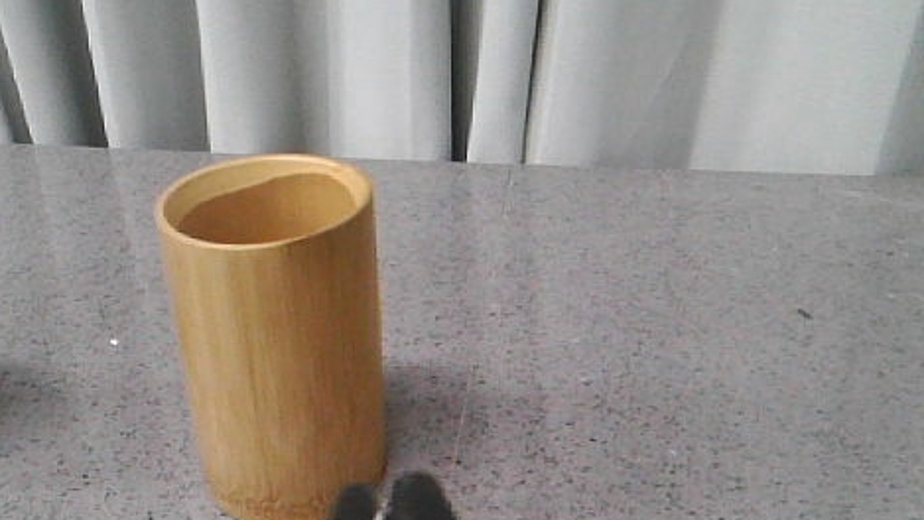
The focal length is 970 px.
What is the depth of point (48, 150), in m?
0.756
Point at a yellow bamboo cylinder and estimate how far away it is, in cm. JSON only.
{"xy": [245, 290], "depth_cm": 32.7}
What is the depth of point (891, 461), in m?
0.409
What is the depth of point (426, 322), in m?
0.520
